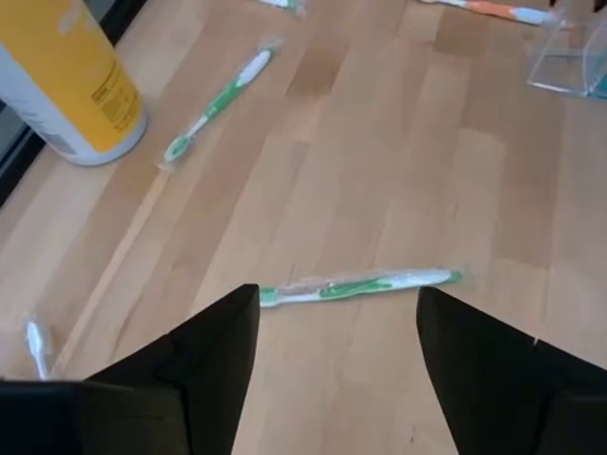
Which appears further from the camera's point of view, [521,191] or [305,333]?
[521,191]

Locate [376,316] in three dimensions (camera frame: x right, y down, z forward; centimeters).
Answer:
(6.0, 7.4, 33.8)

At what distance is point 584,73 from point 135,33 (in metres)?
0.526

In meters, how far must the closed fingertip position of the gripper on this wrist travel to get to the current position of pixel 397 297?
0.248

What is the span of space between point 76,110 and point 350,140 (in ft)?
0.850

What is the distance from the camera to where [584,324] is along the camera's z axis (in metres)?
0.323

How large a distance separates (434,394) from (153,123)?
0.386 meters

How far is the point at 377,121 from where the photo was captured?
42.7 cm

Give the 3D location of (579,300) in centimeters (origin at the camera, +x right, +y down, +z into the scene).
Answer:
(22.4, 5.9, 33.1)

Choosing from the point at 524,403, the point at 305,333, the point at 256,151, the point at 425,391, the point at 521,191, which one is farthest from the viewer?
the point at 256,151

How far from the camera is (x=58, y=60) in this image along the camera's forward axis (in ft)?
1.066

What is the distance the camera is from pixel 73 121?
0.373 meters

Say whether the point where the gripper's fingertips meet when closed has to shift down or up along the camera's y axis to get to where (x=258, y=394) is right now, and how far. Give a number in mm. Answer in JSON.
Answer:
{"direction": "down", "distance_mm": 111}

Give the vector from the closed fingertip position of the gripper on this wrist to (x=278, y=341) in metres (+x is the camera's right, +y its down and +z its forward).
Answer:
(-0.029, 0.074, 0.225)

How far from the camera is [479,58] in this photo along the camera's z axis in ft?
1.491

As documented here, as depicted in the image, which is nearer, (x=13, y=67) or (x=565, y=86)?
(x=13, y=67)

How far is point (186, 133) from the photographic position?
436 mm

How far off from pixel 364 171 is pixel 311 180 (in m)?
0.053

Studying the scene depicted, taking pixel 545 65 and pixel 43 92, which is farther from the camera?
pixel 545 65

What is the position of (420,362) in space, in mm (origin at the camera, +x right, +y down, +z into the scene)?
(91, 106, 320)

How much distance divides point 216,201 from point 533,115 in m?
0.329

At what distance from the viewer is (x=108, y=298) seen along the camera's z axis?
1.190ft

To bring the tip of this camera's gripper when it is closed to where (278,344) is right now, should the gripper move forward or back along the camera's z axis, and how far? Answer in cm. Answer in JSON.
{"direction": "forward", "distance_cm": 22.5}

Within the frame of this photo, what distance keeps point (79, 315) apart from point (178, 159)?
17.7 cm

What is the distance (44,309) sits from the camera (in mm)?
362

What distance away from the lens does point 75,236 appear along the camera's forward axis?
0.393m

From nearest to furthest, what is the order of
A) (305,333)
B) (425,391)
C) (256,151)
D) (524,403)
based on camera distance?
1. (524,403)
2. (425,391)
3. (305,333)
4. (256,151)
